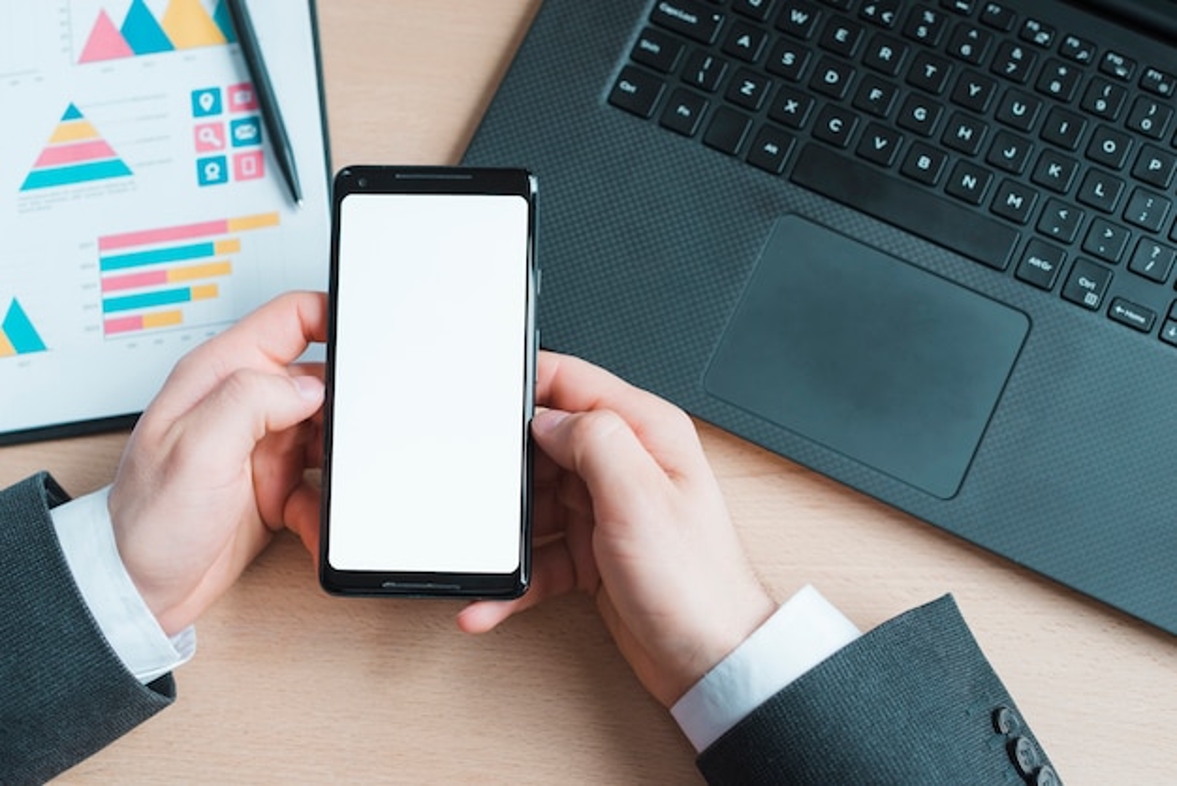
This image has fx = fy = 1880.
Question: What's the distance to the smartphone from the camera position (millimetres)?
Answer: roughly 684 mm

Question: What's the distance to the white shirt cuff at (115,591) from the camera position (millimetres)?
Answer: roughly 685 mm

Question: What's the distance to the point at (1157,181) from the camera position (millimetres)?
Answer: roughly 734 mm

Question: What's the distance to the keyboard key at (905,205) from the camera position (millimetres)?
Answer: roughly 737 mm

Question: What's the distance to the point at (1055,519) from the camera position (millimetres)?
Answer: roughly 715 mm

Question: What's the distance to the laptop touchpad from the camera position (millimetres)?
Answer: roughly 726 mm

